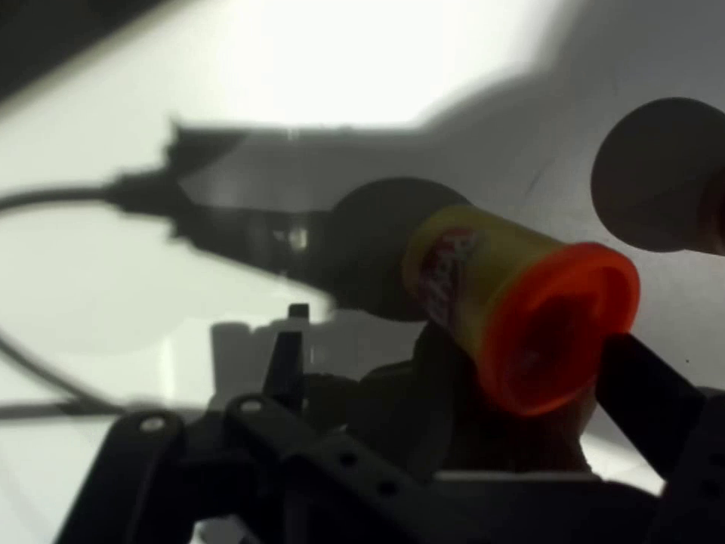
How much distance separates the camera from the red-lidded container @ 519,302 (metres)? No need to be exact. Approximately 0.14 m
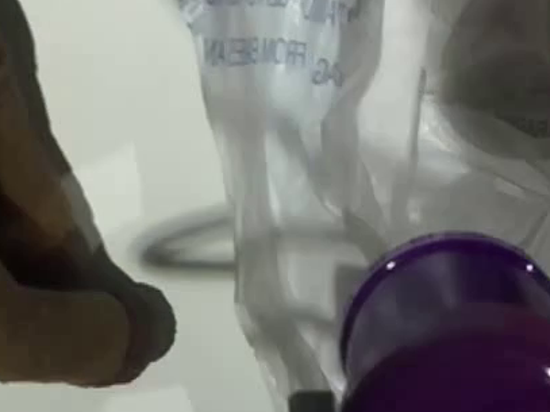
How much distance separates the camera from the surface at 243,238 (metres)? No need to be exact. Approximately 0.23 m
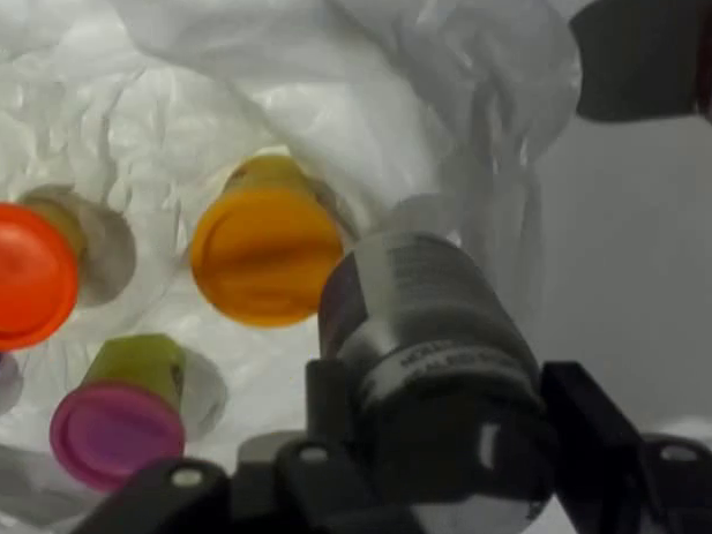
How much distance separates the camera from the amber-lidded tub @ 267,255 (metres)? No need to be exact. Approximately 0.28 m
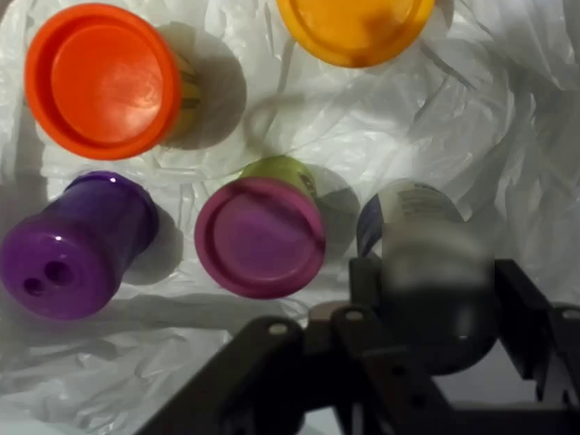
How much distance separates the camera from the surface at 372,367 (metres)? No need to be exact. Approximately 0.10 m
